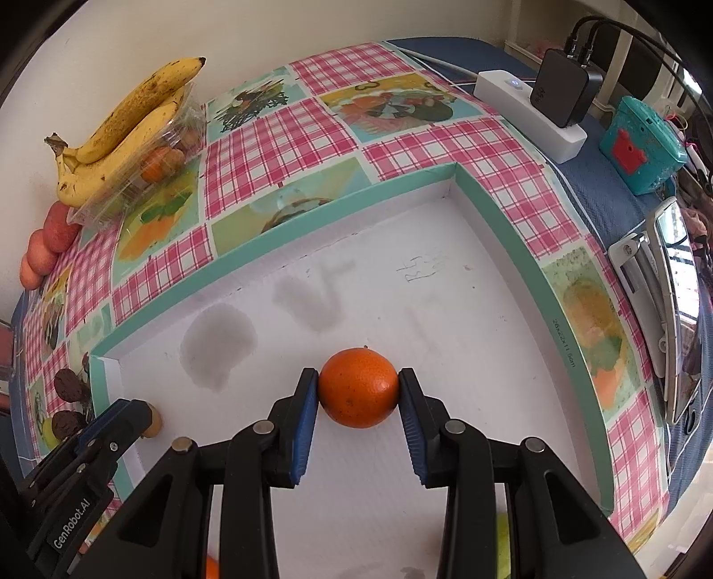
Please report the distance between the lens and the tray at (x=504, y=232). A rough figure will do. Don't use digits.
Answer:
twelve centimetres
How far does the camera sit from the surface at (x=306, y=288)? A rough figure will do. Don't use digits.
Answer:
fifteen centimetres
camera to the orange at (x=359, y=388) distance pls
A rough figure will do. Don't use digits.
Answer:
ten centimetres
